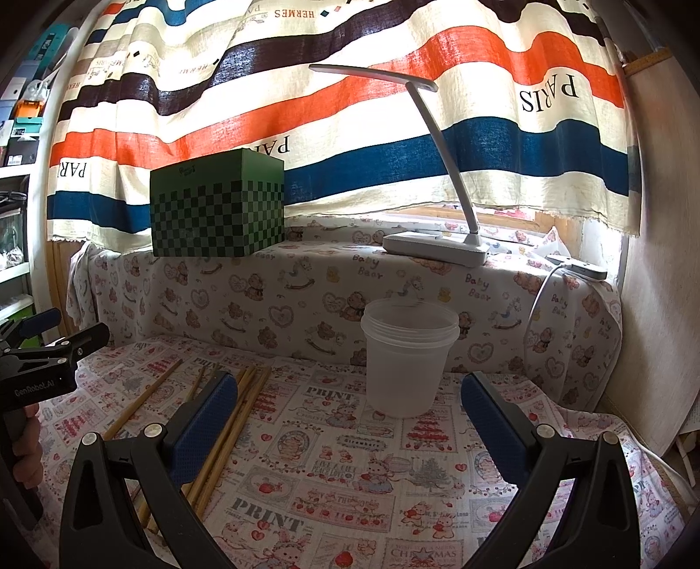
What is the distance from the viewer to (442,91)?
0.868 feet

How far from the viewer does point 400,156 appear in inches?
14.21

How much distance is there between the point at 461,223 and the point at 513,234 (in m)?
0.10

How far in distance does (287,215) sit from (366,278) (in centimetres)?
19.6

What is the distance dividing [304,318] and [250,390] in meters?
0.11

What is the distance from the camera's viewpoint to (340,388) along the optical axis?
0.30 meters

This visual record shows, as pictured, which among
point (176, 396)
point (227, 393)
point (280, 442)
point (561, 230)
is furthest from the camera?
point (561, 230)

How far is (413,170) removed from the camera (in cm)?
36.3

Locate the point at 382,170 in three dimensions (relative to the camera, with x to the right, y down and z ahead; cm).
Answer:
(4.8, -19.0, 37.7)

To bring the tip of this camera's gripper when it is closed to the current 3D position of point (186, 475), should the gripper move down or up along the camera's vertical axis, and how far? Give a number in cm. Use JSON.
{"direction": "down", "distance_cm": 1.9}

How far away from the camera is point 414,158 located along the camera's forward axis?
0.35m

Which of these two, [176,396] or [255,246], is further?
[255,246]

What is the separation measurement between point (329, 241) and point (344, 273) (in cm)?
11.9

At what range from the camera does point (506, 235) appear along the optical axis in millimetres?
389

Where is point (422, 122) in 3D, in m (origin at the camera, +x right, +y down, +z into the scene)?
(0.105, -0.250, 0.321)

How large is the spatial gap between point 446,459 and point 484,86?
0.39 metres

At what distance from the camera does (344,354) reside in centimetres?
34.6

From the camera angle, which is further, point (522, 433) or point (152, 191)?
point (152, 191)

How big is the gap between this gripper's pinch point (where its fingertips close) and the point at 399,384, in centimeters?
13.0

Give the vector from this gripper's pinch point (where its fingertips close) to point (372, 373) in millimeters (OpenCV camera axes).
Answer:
(21, 42, 132)

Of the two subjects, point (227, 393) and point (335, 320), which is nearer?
point (227, 393)

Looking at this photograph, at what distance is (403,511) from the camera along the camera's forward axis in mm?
146

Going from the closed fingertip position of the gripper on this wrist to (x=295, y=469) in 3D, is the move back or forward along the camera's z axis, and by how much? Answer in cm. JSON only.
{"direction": "forward", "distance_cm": 5.4}

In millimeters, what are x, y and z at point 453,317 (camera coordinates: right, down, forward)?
(106, 23, 264)

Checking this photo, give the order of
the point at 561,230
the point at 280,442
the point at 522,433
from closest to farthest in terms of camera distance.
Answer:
the point at 522,433
the point at 280,442
the point at 561,230

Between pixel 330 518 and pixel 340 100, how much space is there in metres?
0.52

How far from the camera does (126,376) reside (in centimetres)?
25.6
